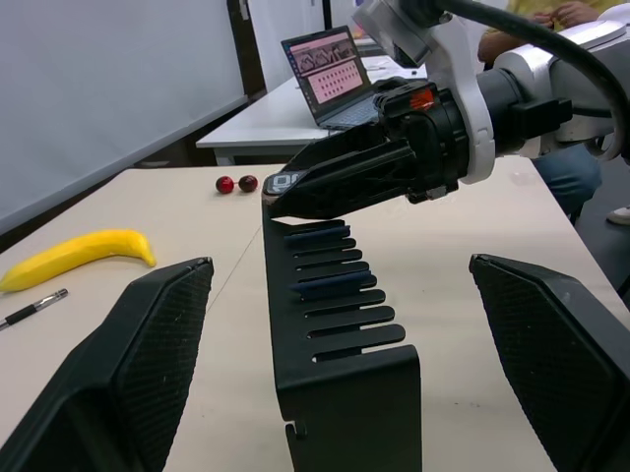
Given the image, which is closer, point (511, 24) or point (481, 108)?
point (511, 24)

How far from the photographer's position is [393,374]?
4.49 inches

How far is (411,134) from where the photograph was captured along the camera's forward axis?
0.625 feet

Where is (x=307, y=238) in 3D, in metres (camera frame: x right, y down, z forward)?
(-0.001, 0.001, 0.170)

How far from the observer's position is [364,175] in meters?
0.17

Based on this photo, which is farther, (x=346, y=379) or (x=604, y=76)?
(x=604, y=76)

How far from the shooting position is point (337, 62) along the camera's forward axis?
1086 millimetres

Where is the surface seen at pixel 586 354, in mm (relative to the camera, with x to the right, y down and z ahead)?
(45, 19, 61)

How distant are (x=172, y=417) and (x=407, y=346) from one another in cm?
7.2

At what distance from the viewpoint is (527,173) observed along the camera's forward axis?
1.932 feet

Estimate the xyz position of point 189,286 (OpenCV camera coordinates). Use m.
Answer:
(-0.027, 0.011, 0.085)

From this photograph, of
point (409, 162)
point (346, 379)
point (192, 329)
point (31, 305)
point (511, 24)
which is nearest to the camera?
point (192, 329)

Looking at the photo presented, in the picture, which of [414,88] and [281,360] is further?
[414,88]

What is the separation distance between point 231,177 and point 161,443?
2.267 ft

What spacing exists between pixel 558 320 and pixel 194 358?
0.08m

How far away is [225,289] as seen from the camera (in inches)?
17.19

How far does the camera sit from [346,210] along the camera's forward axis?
0.603ft

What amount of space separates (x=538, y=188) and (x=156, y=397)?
23.81 inches

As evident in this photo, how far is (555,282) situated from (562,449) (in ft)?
0.10

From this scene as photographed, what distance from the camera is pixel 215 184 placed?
71.6cm

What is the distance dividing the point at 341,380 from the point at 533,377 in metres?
0.05

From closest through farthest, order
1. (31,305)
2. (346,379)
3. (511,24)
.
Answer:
(346,379) < (511,24) < (31,305)

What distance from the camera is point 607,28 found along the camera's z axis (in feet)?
0.67
